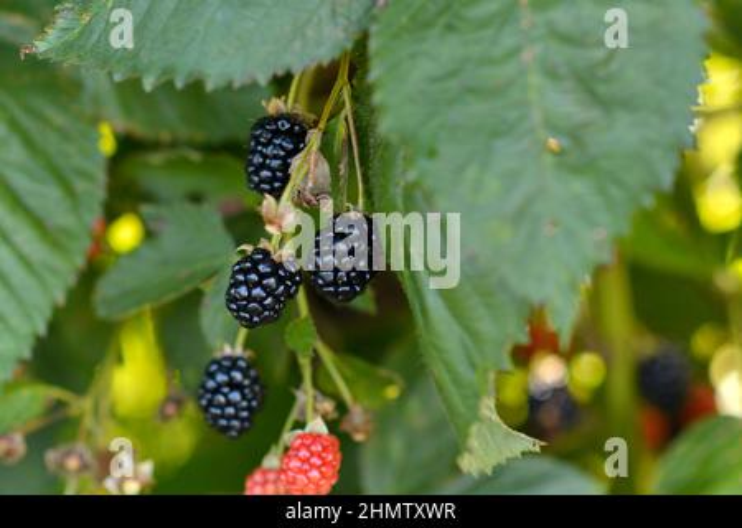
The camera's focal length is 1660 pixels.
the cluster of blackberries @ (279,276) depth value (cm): 42.1
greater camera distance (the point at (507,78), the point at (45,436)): point at (45,436)
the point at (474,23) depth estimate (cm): 37.7
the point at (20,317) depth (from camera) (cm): 49.7
